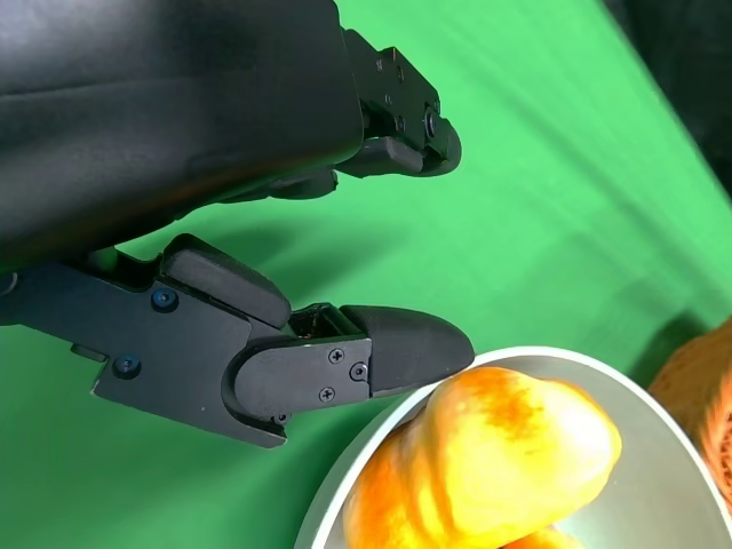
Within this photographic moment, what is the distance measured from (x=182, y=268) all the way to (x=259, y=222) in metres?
0.15

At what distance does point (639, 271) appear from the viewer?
13.96 inches

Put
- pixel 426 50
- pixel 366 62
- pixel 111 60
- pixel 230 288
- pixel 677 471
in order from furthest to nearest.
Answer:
1. pixel 426 50
2. pixel 677 471
3. pixel 366 62
4. pixel 230 288
5. pixel 111 60

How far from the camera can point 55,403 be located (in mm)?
193

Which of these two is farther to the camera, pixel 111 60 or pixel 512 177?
pixel 512 177

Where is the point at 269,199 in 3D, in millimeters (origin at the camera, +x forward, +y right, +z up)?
(254, -59, 43)

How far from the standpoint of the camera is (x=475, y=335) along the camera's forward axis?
28.1cm

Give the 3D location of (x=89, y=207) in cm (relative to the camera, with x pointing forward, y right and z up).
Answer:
(6.5, -4.2, 1.0)

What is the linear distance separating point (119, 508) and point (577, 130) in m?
0.40

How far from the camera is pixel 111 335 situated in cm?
9.3

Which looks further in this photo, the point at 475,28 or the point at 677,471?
the point at 475,28

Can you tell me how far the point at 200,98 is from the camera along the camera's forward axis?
0.236 ft

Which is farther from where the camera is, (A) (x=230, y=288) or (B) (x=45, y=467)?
(B) (x=45, y=467)

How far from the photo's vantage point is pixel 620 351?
1.061 feet

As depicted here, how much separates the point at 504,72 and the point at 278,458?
32.3cm

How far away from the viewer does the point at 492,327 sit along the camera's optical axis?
11.31 inches

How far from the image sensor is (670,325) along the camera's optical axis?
35.2cm

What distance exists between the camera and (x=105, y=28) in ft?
0.21

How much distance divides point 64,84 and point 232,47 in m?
0.03

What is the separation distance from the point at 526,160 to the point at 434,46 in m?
0.11

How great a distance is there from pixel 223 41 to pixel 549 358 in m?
0.18

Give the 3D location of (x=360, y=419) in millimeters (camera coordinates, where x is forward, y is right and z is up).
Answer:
(240, -7, -77)

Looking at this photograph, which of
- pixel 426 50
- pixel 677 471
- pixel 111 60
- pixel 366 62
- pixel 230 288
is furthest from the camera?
pixel 426 50
